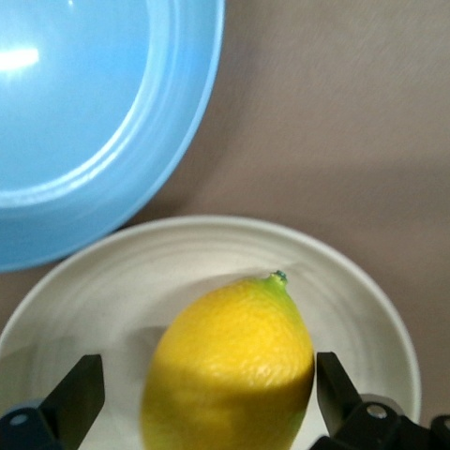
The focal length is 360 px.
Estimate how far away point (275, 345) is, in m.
0.132
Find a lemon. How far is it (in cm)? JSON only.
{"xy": [231, 374], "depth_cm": 12.5}
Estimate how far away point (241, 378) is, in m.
0.125
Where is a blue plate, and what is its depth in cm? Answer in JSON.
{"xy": [68, 103], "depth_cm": 14.4}
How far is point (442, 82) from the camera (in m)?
0.154
